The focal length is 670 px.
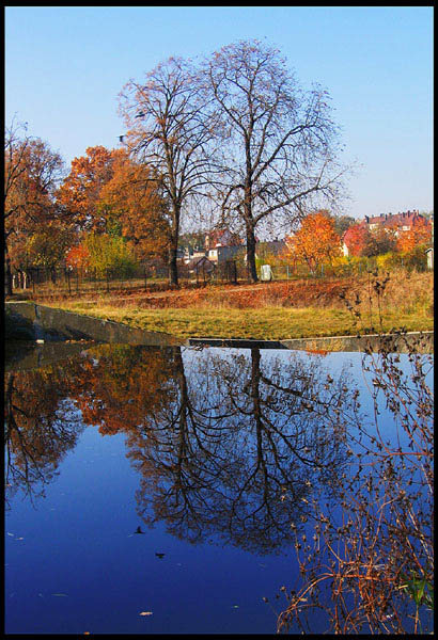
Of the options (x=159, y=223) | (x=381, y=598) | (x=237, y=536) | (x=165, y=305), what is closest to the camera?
(x=381, y=598)

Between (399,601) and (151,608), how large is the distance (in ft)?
4.18

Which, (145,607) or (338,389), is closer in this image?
(145,607)

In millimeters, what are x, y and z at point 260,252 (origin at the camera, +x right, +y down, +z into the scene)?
(2826, -4661, 45812)

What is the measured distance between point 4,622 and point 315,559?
1.73 metres

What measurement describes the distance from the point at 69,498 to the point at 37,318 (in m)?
11.5

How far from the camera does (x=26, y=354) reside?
12656 mm

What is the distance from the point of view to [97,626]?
10.9 feet

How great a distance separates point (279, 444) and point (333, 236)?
40159 mm

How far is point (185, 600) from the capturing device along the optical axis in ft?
11.6

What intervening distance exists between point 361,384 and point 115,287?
26675mm

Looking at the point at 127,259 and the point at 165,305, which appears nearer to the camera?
the point at 165,305

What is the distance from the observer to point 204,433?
6.72m

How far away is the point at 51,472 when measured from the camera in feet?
18.9

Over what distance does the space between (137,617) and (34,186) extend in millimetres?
36866

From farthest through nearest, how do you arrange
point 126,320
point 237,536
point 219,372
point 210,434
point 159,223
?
point 159,223, point 126,320, point 219,372, point 210,434, point 237,536

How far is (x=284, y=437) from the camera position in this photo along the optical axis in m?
6.41

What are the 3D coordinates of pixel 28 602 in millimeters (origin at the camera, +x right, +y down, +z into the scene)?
(-1013, 1501, 3541)

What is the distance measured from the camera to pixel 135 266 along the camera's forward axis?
119ft

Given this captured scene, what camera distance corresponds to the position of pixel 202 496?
4.94 m

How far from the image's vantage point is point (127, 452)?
6223 millimetres

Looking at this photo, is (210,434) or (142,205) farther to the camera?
(142,205)

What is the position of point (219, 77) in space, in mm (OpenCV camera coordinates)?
(24, -10948, 30031)
